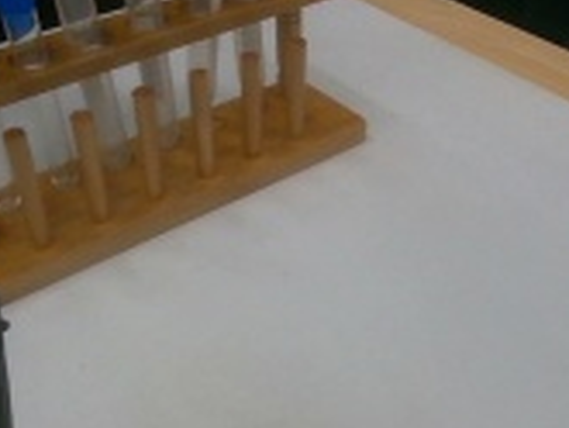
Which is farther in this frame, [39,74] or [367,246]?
[367,246]

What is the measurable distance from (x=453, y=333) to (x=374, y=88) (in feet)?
0.72

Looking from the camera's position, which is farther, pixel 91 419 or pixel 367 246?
pixel 367 246

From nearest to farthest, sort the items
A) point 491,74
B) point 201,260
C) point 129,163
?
point 201,260
point 129,163
point 491,74

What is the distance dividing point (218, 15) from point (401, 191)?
0.13 metres

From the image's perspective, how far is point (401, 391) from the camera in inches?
11.71

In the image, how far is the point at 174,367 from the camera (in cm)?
30.9

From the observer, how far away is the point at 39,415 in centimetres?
29.0

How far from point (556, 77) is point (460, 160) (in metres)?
0.17

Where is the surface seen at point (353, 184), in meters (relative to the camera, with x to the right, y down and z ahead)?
(0.038, -0.015, 0.412)

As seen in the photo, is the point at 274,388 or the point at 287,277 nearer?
the point at 274,388

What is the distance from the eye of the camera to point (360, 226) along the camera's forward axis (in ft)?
1.26

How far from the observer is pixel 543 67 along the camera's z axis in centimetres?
56.1

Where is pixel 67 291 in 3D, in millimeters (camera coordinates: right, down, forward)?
(-100, 36, 346)

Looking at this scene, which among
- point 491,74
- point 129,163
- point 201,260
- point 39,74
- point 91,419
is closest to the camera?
point 91,419

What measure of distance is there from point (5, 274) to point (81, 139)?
0.07 meters

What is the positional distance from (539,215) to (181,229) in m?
0.18

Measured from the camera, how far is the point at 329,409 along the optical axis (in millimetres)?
292

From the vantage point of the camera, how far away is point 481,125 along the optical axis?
45.9 cm

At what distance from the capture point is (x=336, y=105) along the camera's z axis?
449 mm

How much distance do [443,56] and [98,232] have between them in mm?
290

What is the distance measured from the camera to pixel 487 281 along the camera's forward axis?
1.145 ft

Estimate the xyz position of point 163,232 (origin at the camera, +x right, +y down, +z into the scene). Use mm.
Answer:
(-60, 10, 379)
